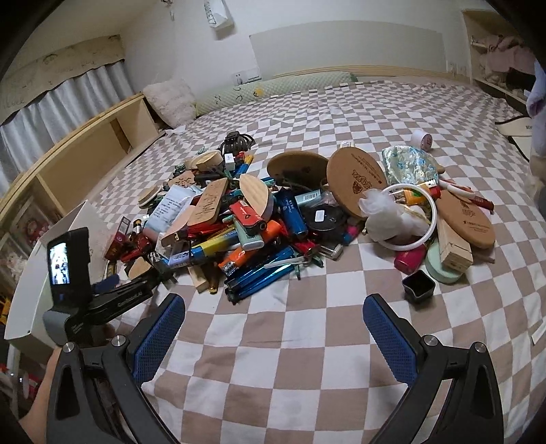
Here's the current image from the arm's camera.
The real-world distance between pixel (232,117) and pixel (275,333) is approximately 91.5 cm.
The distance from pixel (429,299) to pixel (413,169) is 16.3 cm.
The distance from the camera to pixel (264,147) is 48.6 cm.
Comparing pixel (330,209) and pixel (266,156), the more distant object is pixel (266,156).
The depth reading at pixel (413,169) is 21.9 cm.
